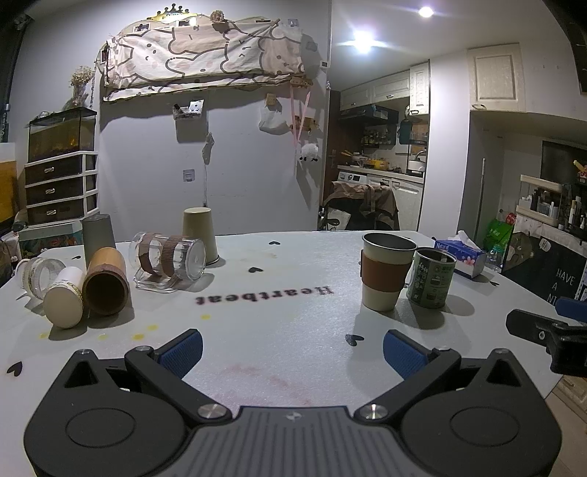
I'm wondering whether the tan paper cup at (388, 254) is less wide than 13 centimetres. Return a boolean. true
Report the depth value at the tan paper cup at (388, 254). Roughly is fine. Don't use digits. thirty-five centimetres
What's the length of the vector from the tan paper cup at (388, 254) to the green can at (429, 287)? Roughly is fine. Don't use digits. eleven centimetres
What's the range from the camera to the green can? Roughly is fine. Don't use digits. thirty-nine centimetres
